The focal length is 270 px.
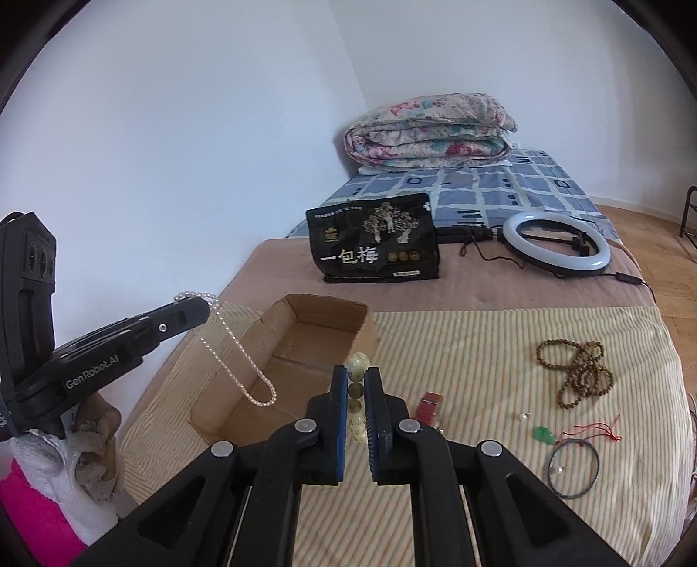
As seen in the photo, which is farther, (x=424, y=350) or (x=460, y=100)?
(x=460, y=100)

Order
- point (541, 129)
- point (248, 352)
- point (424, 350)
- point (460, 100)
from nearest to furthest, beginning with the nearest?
point (424, 350)
point (248, 352)
point (460, 100)
point (541, 129)

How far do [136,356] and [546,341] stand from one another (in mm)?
415

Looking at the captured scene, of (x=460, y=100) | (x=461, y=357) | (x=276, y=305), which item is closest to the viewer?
(x=461, y=357)

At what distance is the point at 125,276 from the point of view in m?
0.417

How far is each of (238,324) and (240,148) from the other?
0.518 m

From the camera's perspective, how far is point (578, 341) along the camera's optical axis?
26.9 cm

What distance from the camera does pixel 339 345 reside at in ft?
1.305

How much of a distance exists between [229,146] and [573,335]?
2.867 ft

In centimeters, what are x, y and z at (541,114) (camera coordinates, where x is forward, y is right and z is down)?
(89.4, 104.1, -102.5)

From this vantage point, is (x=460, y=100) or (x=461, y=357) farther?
(x=460, y=100)

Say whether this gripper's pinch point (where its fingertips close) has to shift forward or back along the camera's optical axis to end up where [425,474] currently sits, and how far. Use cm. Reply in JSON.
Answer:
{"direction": "back", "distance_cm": 7.2}

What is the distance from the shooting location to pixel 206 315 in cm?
16.2

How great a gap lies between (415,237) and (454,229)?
14.8cm

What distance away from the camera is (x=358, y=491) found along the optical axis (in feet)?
0.777

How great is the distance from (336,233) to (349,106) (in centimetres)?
110.3

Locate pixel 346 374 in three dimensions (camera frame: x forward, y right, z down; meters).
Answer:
(0.110, -0.002, 0.030)

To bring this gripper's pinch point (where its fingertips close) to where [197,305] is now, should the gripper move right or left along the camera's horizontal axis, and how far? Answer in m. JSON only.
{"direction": "left", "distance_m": 0.101}

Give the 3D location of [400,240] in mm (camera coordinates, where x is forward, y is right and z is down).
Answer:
(446, 86, -107)

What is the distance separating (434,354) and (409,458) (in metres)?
0.291

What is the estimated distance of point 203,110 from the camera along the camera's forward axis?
0.492 m

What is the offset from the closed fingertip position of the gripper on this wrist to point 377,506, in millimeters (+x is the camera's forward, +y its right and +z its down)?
(89, 28, 173)

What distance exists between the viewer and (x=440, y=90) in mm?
1060

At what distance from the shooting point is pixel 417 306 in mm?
425

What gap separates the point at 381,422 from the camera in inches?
3.18

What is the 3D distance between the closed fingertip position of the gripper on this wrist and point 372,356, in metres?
0.246

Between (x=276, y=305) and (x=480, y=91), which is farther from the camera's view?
(x=480, y=91)
